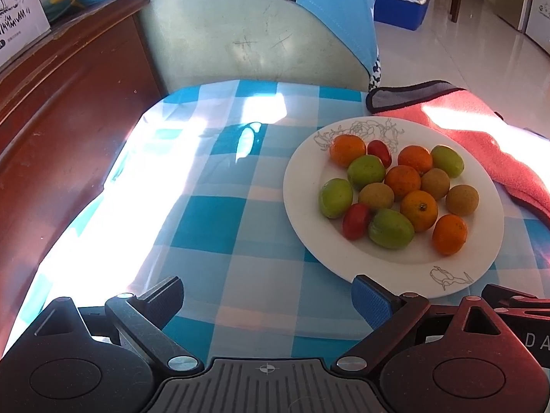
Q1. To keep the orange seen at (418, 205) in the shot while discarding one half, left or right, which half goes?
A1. Left

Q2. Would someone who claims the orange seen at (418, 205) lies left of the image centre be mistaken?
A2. Yes

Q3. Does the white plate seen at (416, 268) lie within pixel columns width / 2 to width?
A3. Yes

